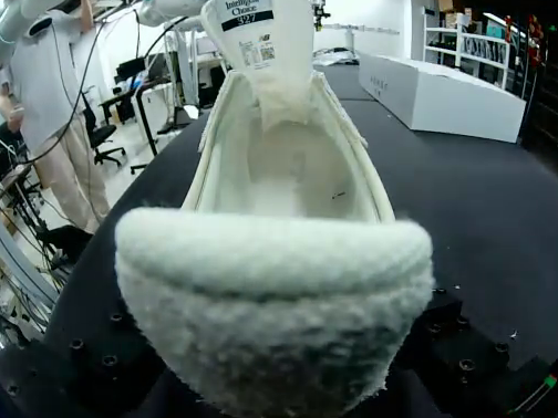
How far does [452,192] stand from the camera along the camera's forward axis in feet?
0.63

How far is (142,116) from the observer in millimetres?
1546

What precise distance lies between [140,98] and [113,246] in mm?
1789

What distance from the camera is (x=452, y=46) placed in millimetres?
2522

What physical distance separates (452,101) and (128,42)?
5.13 metres

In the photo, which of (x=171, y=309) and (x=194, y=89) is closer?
(x=171, y=309)

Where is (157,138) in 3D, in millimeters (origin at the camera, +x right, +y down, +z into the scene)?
(-1021, -569, 1710)

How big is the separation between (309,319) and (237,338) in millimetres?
14

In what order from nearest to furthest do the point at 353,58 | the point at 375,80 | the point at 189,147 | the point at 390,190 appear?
the point at 390,190 → the point at 189,147 → the point at 375,80 → the point at 353,58

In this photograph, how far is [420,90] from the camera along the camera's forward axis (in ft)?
0.89

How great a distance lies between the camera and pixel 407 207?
7.28 inches

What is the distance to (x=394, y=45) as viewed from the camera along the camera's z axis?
322.4 cm

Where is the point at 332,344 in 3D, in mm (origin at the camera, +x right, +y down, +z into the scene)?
(10, 27, 40)

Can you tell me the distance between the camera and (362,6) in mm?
2831

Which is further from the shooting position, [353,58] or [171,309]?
[353,58]

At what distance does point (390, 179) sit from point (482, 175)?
14.3 centimetres

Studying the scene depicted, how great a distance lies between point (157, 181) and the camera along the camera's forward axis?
0.26m

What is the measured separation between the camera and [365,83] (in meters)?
0.53

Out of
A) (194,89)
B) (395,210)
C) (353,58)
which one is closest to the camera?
(395,210)

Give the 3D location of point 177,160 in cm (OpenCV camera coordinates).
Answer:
(-13.8, -6.3, 29.2)

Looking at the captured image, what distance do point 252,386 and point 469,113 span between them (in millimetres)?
450

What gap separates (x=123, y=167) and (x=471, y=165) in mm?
2657

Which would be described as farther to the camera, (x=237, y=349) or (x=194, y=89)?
(x=194, y=89)
